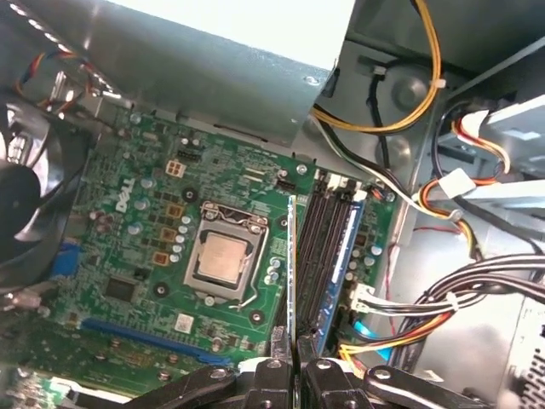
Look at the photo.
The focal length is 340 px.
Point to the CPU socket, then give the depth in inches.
column 223, row 260, 10.0 inches
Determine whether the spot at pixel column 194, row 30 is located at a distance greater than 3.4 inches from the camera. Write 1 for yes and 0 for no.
1
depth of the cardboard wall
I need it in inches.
I can't tell, because I don't see any cardboard wall.
